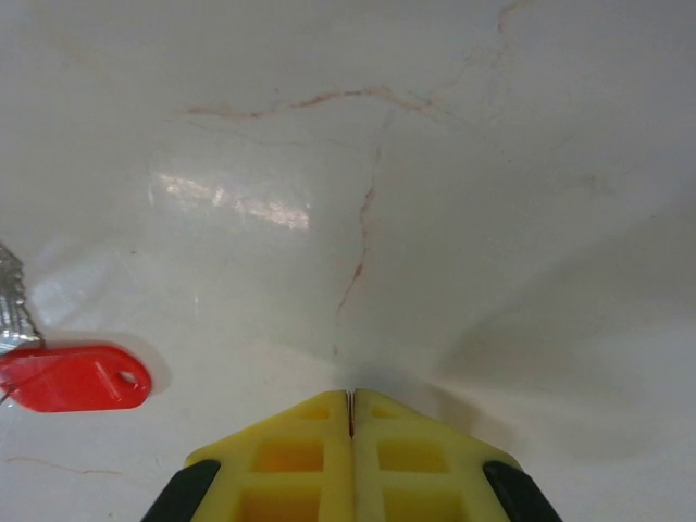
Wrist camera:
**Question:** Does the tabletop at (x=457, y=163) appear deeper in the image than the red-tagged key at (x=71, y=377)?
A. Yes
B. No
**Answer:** B.

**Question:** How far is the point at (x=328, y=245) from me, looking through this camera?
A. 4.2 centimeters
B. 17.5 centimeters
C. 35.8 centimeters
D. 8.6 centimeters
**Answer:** D.

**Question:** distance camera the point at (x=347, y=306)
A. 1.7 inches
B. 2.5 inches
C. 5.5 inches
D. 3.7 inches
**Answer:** D.

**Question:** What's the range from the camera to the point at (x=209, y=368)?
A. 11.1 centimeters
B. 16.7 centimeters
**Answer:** A.

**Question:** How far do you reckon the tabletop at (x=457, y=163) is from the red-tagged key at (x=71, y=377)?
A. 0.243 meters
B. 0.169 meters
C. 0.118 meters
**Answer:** C.

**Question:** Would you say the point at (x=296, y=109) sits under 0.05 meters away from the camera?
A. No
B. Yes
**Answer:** A.

